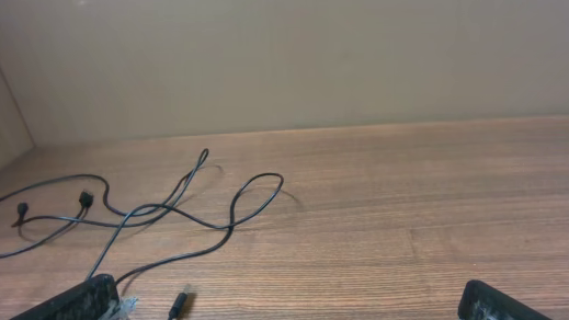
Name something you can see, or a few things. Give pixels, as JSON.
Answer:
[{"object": "cables", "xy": [151, 209]}]

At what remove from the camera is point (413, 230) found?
36.9 cm

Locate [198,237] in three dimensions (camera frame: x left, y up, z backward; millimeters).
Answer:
(94, -86, -394)

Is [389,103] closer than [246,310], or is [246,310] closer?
[246,310]

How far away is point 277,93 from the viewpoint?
0.616 metres

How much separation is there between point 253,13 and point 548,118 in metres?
0.511

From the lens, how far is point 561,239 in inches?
13.17

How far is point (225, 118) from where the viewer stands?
644 mm

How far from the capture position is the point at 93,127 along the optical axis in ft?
2.191

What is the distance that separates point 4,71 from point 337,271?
26.05 inches

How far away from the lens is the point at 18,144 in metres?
0.652

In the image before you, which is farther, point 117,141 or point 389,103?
point 117,141

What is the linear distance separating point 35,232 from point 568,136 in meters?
0.740

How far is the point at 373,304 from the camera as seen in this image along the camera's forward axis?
29.2 centimetres

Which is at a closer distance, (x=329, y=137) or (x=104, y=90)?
(x=329, y=137)

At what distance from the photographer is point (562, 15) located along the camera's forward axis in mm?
527

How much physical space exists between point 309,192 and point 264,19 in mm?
289

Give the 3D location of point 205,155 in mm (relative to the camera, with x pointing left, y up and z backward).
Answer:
(126, 8, -574)
